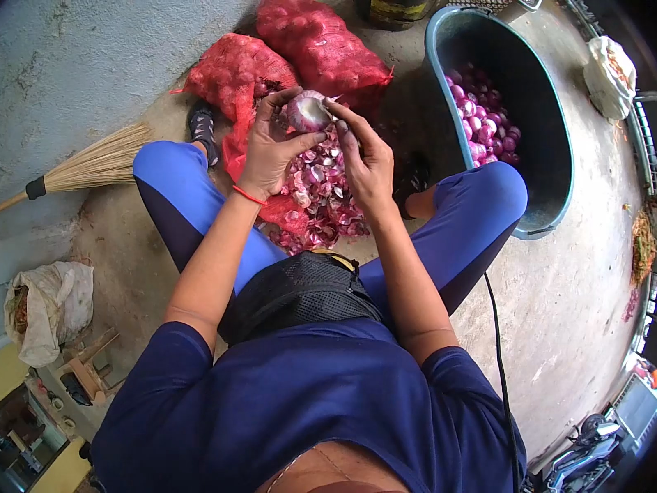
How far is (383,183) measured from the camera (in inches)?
11.61

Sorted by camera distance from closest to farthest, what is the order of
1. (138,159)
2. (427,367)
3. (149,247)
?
(427,367), (138,159), (149,247)

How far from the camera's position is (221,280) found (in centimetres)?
31.9

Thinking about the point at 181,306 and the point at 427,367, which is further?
the point at 181,306

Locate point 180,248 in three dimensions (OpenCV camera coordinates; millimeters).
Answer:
(-229, 2, 343)

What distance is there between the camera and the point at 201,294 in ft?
0.987

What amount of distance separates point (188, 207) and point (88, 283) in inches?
39.07

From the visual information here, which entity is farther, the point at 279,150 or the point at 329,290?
the point at 329,290

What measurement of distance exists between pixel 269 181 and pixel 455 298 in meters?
0.340

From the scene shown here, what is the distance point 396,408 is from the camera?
0.183 m

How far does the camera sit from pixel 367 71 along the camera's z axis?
1.748 feet

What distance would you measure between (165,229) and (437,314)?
1.395ft

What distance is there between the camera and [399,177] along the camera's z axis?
73.7cm

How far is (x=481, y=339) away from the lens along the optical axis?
888mm

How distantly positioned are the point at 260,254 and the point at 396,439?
1.130ft

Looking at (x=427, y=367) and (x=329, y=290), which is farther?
(x=329, y=290)

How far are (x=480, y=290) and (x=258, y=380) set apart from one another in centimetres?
93.6

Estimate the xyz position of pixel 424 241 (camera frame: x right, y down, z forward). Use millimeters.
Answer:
(160, -9, 400)

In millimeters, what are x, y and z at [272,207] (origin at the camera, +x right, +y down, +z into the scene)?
(-160, -113, 706)

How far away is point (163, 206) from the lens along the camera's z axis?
309mm

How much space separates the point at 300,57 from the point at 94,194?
0.998 m

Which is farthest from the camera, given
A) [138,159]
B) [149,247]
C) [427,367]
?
[149,247]

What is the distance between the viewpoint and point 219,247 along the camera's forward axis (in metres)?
0.304
